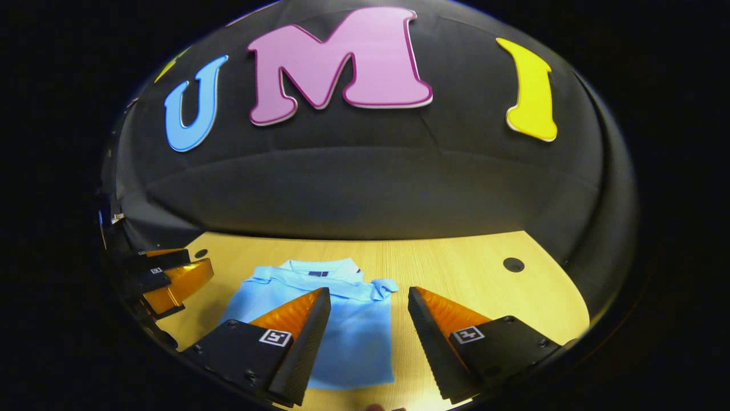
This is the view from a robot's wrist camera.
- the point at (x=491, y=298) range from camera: 22 cm
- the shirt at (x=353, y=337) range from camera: 20 cm
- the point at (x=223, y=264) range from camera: 34 cm
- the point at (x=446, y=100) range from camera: 23 cm
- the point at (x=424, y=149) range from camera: 29 cm
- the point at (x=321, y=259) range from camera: 38 cm
